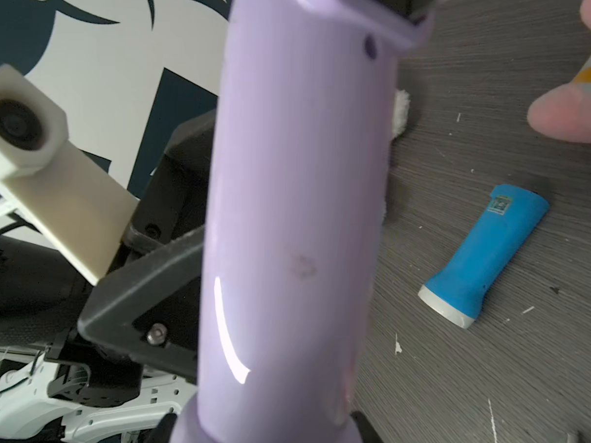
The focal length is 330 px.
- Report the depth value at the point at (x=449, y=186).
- About 36.9cm from the camera.
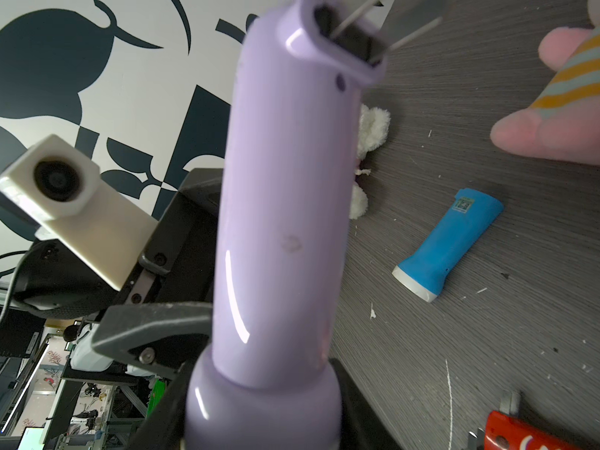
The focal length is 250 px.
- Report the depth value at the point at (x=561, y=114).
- About 20.5cm from the camera.
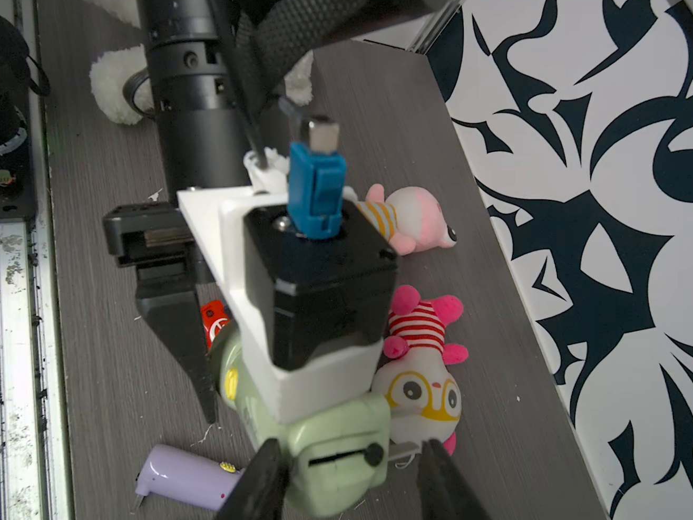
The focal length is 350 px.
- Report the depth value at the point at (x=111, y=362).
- About 37.6cm from the camera.
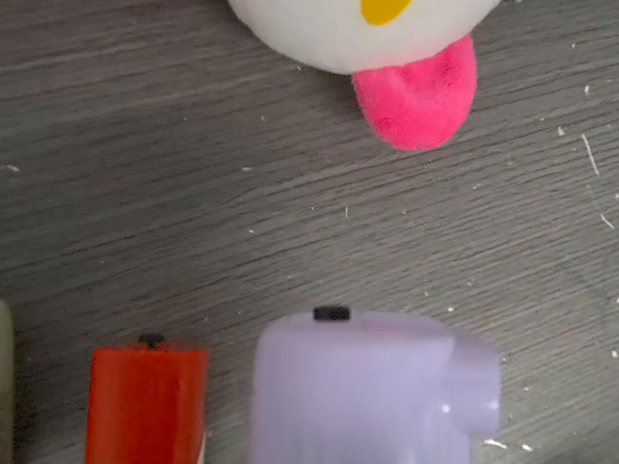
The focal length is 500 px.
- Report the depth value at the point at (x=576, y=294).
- About 18.9cm from the camera.
